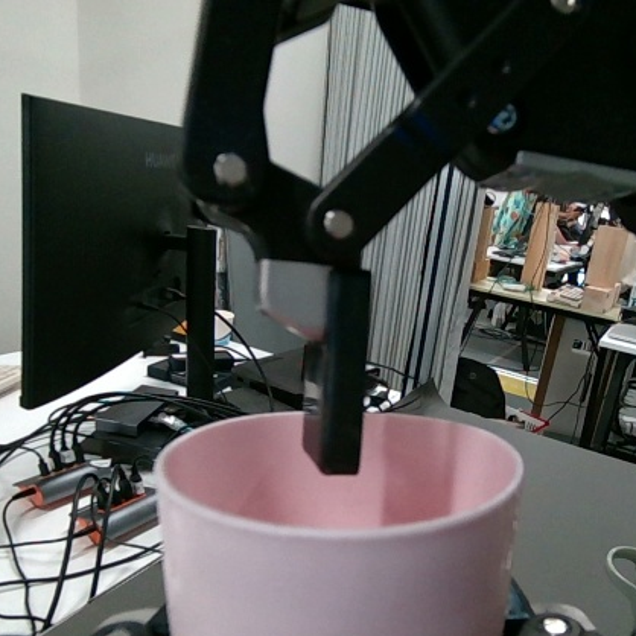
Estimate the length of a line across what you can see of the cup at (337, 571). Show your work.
Physical size ≈ 5.7 cm
Endpoints: (165, 571), (508, 571)
Apparent size = 508 − 165 = 343 px
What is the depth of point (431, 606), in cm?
8.6
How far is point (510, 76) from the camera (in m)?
0.12
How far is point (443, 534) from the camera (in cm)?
8.5
